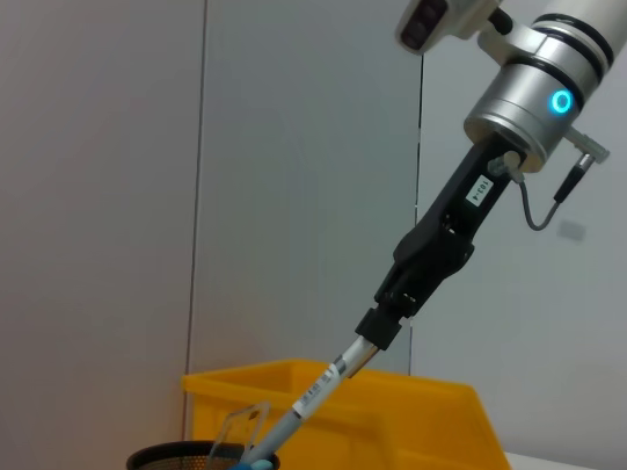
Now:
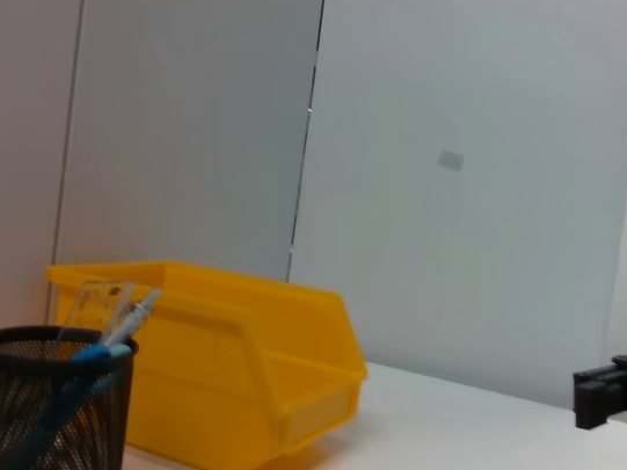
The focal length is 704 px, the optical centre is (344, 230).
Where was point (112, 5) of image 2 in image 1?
[230, 120]
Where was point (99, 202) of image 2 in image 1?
[226, 307]
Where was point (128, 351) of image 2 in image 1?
[270, 467]
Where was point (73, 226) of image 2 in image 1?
[204, 334]
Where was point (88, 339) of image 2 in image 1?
[231, 454]
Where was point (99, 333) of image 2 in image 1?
[241, 448]
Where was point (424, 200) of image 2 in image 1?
[547, 276]
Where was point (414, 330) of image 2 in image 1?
[550, 415]
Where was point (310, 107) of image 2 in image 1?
[418, 191]
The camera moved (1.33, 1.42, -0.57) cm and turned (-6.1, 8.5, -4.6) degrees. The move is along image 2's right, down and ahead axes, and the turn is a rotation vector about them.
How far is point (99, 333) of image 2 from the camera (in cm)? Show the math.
Same point in image 1: (241, 448)
Lens distortion: small
Corrected for the turn = (241, 448) rotated by (6.1, -8.5, 4.6) degrees = (121, 361)
Disparity in y = 361 − 333 = 28 px
Pixels from centre = 361 − 230 = 131 px
Depth = (focal length × move down − pixels from centre × move ahead) ÷ disparity = (704 × 1.42 − 131 × (-0.57)) ÷ 28 = (999.68 − (-74.67)) ÷ 28 = 1074.35 ÷ 28 = 38.4 cm
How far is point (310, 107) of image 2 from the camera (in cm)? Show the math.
Same point in image 1: (418, 191)
Lens distortion: small
Corrected for the turn = (418, 191) rotated by (6.1, -8.5, 4.6) degrees = (319, 117)
Disparity in y = 117 − 107 = 10 px
Pixels from centre = 117 − 230 = -113 px
Depth = (focal length × move down − pixels from centre × move ahead) ÷ disparity = (704 × 1.42 − (-113) × (-0.57)) ÷ 10 = (999.68 − 64.41) ÷ 10 = 935.27 ÷ 10 = 93.5 cm
